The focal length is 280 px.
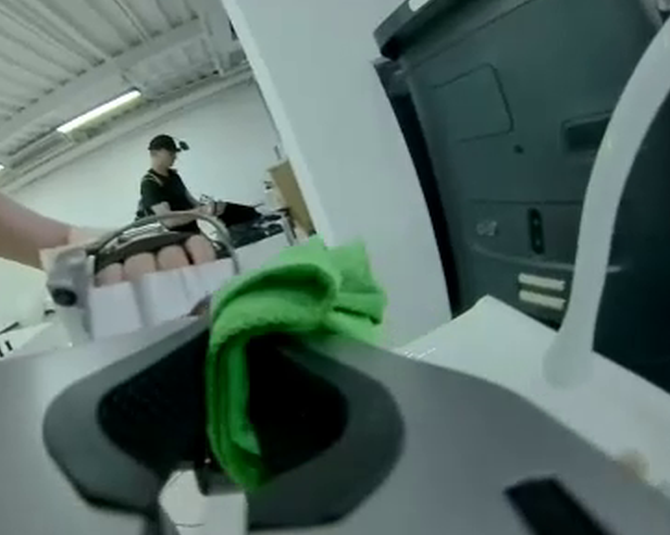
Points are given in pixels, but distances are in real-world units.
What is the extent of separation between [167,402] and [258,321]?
38 millimetres

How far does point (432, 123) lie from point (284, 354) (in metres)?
0.648

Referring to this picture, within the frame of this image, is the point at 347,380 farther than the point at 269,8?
No

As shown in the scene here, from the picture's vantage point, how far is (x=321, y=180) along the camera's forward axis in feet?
1.940

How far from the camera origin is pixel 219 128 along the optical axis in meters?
3.092

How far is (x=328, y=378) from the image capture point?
0.248 ft

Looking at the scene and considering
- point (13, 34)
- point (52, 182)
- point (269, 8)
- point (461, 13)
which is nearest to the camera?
point (461, 13)

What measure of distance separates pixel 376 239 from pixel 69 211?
13.083ft

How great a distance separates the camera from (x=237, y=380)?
0.099m

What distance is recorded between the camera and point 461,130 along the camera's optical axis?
532 mm

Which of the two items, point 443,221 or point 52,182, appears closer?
point 443,221

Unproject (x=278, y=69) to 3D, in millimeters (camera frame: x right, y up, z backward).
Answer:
(-96, 414, -488)

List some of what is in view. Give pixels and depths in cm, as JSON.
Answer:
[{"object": "bunched green cloth", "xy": [287, 295], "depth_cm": 9.6}]

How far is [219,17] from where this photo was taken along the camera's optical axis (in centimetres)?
168.4

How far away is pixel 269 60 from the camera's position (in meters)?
0.476

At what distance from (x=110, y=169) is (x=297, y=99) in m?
3.511

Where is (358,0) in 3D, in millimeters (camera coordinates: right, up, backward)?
(255, 1434, -1169)

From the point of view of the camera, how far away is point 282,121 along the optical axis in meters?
0.575
